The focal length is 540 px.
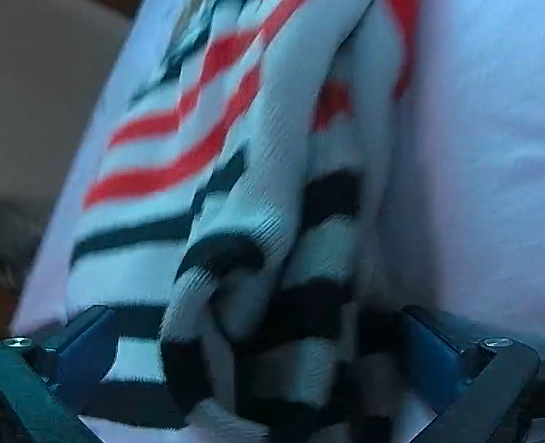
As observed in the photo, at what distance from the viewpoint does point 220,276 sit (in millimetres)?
143

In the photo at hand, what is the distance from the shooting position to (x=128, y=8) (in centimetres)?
245.8

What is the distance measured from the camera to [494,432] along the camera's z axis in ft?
0.223

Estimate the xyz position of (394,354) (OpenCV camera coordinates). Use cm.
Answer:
(3.0, 3.3, 12.9)

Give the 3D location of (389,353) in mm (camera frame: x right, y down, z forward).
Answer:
(29, 33, 131)

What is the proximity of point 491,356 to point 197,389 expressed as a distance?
6.6 centimetres

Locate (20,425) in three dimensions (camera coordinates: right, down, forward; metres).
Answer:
(-0.035, 0.030, 0.068)

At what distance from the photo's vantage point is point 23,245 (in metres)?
2.197

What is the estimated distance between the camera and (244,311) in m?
0.144

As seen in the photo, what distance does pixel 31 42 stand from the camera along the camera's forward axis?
238.4cm

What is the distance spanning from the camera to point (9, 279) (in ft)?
7.118

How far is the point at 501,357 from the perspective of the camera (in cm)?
8.8

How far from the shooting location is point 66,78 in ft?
8.076
